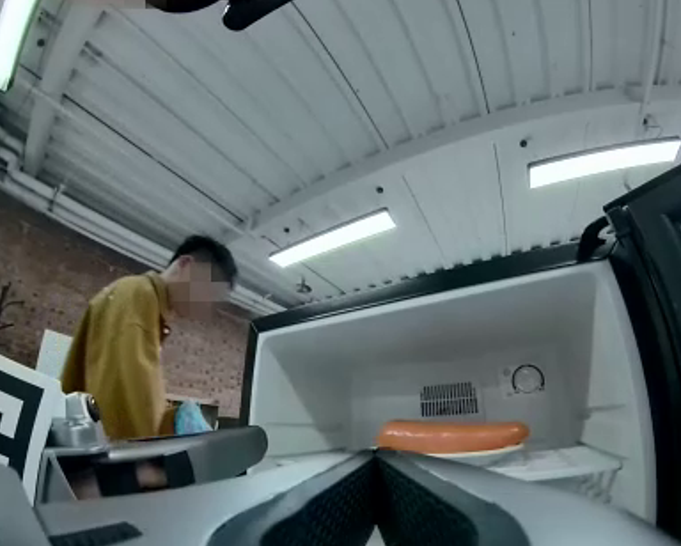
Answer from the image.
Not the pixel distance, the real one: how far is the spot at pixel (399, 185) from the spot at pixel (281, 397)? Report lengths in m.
approximately 2.10m
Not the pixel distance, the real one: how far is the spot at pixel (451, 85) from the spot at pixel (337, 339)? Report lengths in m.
approximately 1.79m
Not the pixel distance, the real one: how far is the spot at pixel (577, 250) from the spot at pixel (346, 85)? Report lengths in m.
approximately 1.75m
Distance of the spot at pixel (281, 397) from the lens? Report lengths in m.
approximately 0.31m
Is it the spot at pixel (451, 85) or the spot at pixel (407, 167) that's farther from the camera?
the spot at pixel (407, 167)
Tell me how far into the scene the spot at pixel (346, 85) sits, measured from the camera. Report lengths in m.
approximately 1.51m
